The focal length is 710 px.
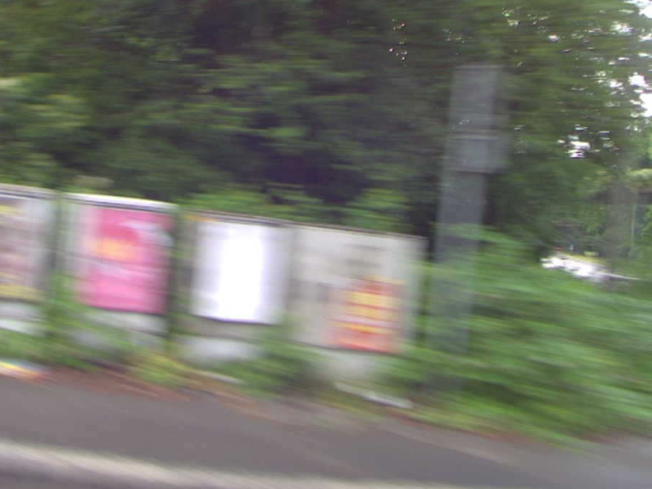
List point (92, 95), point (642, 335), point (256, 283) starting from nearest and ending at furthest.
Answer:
point (256, 283), point (642, 335), point (92, 95)

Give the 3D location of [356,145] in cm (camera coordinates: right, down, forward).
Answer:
(45, -152, 1138)

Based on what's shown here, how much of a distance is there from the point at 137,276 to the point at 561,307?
4.39 meters

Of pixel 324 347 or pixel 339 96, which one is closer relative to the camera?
pixel 324 347

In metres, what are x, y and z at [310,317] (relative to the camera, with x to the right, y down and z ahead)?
(-0.16, 0.64, 6.62)

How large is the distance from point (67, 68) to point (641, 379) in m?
10.6

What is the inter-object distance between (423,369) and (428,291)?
73 centimetres

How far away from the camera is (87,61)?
12.4 metres

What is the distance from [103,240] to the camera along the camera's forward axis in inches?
239

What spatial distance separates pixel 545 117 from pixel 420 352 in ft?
20.1

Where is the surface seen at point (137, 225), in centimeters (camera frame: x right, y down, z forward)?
(-166, -16, 613)

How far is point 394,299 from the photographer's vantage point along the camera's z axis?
679 centimetres

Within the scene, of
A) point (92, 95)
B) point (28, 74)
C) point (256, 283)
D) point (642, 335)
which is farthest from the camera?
point (92, 95)

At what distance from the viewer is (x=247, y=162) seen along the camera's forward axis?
10722 mm

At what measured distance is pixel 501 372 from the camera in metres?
6.98

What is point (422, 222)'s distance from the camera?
3242 centimetres

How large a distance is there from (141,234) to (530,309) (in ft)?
13.6

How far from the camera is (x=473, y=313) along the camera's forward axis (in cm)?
708

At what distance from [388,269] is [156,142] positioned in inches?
241

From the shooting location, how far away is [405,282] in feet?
22.3

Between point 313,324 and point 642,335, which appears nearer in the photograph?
point 313,324

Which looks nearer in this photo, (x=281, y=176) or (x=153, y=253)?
(x=153, y=253)

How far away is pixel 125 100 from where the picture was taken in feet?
38.2
